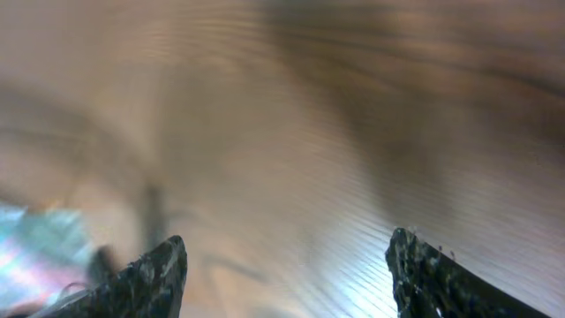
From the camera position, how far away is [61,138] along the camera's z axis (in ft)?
2.667

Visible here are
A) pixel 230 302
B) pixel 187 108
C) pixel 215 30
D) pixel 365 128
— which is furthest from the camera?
pixel 187 108

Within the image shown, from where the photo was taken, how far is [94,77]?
0.806m

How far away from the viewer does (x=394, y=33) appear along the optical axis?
0.201 meters

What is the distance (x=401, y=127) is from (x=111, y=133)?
67.9cm

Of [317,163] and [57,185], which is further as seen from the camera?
[57,185]

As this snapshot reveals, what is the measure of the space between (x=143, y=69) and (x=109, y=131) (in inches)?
8.40

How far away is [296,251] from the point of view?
23.6cm

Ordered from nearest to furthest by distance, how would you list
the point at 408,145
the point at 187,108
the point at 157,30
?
the point at 408,145 < the point at 187,108 < the point at 157,30

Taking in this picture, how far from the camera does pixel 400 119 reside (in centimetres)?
19.0

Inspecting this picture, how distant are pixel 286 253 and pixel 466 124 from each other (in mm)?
163

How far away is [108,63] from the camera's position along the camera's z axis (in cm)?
79.8

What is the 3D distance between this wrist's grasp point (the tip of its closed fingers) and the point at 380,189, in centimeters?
12.0

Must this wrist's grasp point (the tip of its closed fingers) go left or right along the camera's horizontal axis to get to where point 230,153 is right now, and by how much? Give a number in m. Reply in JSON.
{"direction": "left", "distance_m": 0.054}

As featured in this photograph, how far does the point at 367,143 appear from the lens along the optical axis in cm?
20.4

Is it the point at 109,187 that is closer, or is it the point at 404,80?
the point at 404,80

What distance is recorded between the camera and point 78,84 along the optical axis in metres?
0.793

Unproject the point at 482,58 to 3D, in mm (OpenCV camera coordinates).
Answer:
(115, -56, 161)

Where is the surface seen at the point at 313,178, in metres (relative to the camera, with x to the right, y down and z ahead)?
(0.027, 0.017, 0.233)

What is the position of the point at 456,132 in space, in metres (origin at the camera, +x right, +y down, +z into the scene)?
(0.103, -0.014, 0.165)

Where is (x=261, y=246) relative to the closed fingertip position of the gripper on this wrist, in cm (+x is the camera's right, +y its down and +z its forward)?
(-1.7, 4.7, 17.0)

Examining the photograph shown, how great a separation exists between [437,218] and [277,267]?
138mm

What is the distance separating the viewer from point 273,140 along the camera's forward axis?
0.897 feet

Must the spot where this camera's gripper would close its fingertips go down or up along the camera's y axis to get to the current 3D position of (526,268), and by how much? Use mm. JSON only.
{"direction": "down", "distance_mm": 18}

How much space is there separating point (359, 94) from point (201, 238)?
0.796 ft

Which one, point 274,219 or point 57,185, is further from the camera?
point 57,185

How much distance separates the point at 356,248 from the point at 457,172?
0.268 ft
